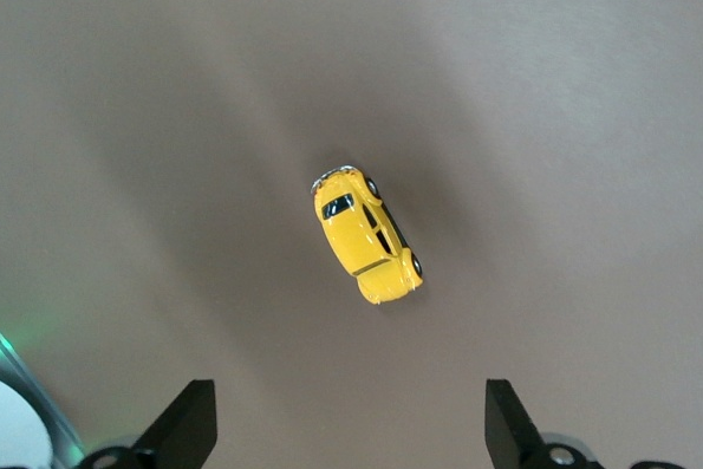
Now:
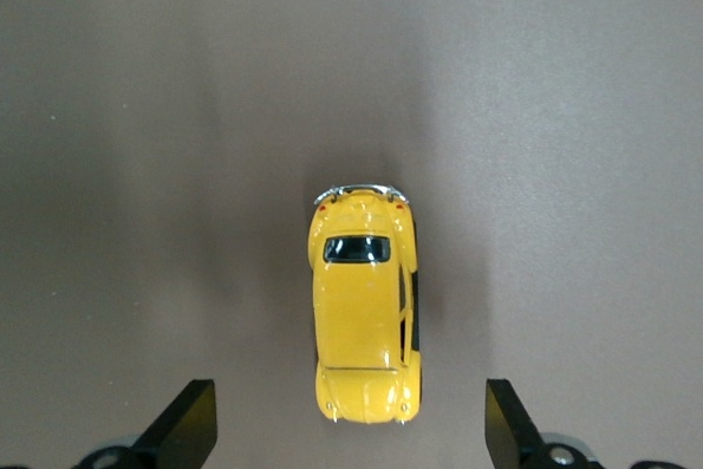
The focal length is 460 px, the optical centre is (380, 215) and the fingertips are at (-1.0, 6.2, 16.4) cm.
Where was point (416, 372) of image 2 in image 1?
[408, 258]
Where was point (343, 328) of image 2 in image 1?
[350, 249]
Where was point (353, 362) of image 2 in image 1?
[363, 264]
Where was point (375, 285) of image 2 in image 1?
[354, 220]
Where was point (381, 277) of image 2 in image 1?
[356, 214]
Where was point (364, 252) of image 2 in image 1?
[341, 205]
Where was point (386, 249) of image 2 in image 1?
[352, 199]
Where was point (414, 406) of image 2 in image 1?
[416, 279]
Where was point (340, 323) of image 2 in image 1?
[347, 247]
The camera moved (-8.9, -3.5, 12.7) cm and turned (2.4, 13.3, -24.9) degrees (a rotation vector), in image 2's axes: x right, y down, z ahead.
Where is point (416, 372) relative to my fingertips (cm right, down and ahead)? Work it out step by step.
Match in image 1: (408, 258)
Lens distortion: small
Corrected for the turn = (408, 258) rotated by (-2.4, -13.3, 24.9) degrees = (278, 263)
Shift in x = 278 - 416 = -138 px
Pixels from centre = 278 - 380 = -102 px
Depth = (focal length · move right - pixels from centre · move ahead) / shift = (460 · (-8.9) - (-102) · 12.7) / (-138) = (-4094 - (-1295.4)) / (-138) = -2798.6 / (-138) = 20.3 cm
Right of the camera = (x - centre x) · depth / focal length = (416 - 380) · 20.3 / 460 = 1.6 cm
Down from the camera = (y - centre y) · depth / focal length = (372 - 215) · 20.3 / 460 = 6.9 cm
Offset = (right, down, depth) - fingertips = (1.6, 6.9, 20.3) - (-1.0, 6.2, 16.4) = (2.6, 0.7, 3.9) cm
Between the fingers? no
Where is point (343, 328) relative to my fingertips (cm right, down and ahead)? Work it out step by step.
Match in image 1: (350, 249)
Lens distortion: small
Corrected for the turn = (350, 249) rotated by (-2.4, -13.3, 24.9) degrees = (226, 230)
Shift in x = 226 - 343 = -117 px
Pixels from centre = 226 - 380 = -154 px
Depth = (focal length · move right - pixels from centre · move ahead) / shift = (460 · (-8.9) - (-154) · 12.7) / (-117) = (-4094 - (-1955.8)) / (-117) = -2138.2 / (-117) = 18.3 cm
Right of the camera = (x - centre x) · depth / focal length = (343 - 380) · 18.3 / 460 = -1.5 cm
Down from the camera = (y - centre y) · depth / focal length = (328 - 215) · 18.3 / 460 = 4.5 cm
Offset = (right, down, depth) - fingertips = (-1.5, 4.5, 18.3) - (-1.0, 6.2, 16.4) = (-0.5, -1.7, 1.9) cm
Between the fingers? no
